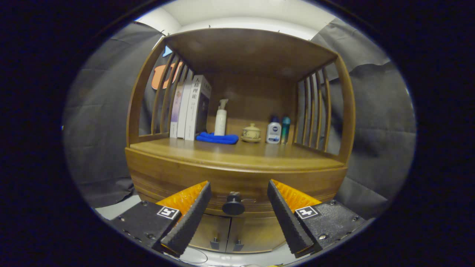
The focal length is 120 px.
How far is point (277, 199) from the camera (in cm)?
10.2
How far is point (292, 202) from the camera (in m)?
0.09
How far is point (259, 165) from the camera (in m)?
0.21
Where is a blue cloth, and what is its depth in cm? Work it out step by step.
Location: (228, 139)
Endpoints: (197, 136), (238, 140)
Apparent size = √((238 − 197)² + (140 − 136)²) = 41 px
Physical size ≈ 14.4 cm
Distance from the camera = focal length × physical size ÷ apparent size = 120 × 14.4 ÷ 41 = 42.1 cm
